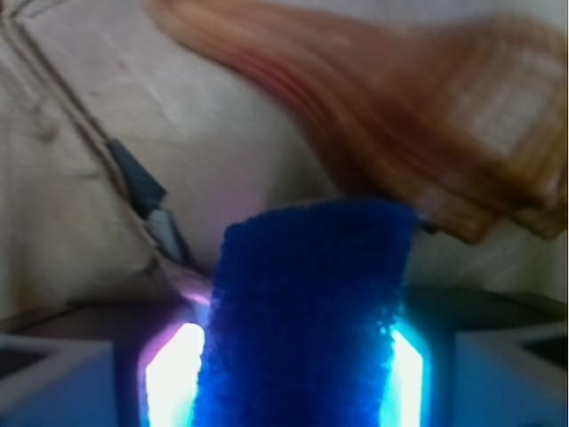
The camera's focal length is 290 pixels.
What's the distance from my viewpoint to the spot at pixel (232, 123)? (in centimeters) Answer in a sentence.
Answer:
The depth of the spot at pixel (232, 123) is 6.2 cm.
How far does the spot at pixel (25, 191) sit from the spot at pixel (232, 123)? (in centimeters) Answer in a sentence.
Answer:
The distance of the spot at pixel (232, 123) from the spot at pixel (25, 191) is about 5.0 cm.
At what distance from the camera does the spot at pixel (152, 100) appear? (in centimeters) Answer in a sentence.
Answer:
The estimated depth of the spot at pixel (152, 100) from the camera is 6.0 cm.
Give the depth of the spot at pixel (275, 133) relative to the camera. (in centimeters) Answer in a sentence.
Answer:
From the lens, the spot at pixel (275, 133) is about 6.2 cm away.
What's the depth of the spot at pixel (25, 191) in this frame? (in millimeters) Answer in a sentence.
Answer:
From the viewpoint of this photo, the spot at pixel (25, 191) is 63 mm away.
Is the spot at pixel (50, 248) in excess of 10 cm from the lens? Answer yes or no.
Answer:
No.
